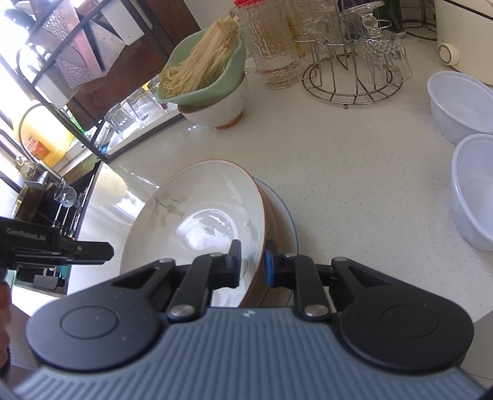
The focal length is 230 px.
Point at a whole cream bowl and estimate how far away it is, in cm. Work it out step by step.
Position in the image: (225, 113)
Endpoints: (192, 122), (248, 94)
Size in pixels = √((248 - 192)² + (122 - 94)²) = 63 px
Physical size ≈ 9.3 cm
Distance = focal length × physical size / size in pixels = 230 × 9.3 / 63 = 34.0 cm
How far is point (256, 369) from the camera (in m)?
0.04
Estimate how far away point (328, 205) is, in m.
0.22
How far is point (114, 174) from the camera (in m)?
0.44
